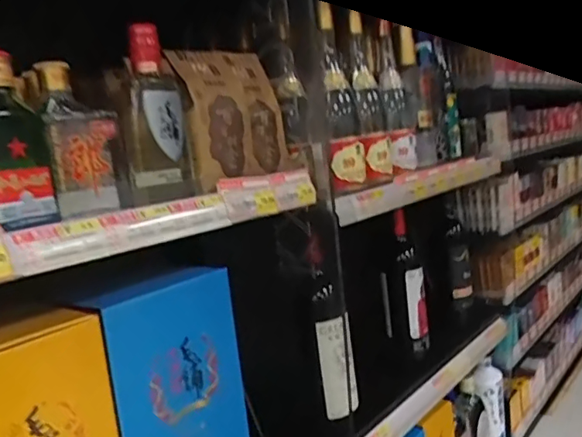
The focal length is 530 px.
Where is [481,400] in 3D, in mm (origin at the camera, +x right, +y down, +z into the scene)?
(383, 365, 1064)

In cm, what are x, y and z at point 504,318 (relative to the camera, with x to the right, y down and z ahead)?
(43.9, 20.4, 108.6)

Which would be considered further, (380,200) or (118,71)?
(380,200)

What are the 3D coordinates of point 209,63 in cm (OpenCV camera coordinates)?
(-8.1, -15.3, 52.3)

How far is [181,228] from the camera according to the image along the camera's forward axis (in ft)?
1.476

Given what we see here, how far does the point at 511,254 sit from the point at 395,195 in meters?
0.561

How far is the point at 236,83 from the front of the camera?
0.525 metres

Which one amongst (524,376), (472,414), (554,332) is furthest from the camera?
(554,332)

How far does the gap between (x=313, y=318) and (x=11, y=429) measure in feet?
1.321

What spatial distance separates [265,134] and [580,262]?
4.997 ft

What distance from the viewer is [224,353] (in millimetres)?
513

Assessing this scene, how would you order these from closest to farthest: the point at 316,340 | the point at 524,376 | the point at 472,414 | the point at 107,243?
the point at 107,243
the point at 316,340
the point at 472,414
the point at 524,376

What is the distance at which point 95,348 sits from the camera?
0.411 m

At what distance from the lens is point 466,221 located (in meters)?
1.178

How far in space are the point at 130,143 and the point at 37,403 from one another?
21.2 centimetres

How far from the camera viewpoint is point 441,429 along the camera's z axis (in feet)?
2.912

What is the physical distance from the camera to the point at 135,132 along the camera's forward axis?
44.7 cm

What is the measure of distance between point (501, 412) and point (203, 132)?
94.1 cm

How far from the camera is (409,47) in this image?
0.818 metres

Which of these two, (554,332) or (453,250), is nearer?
(453,250)

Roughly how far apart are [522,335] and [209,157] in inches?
38.93

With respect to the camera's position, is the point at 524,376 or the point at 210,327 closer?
the point at 210,327

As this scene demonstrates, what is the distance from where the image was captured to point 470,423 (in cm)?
102.8
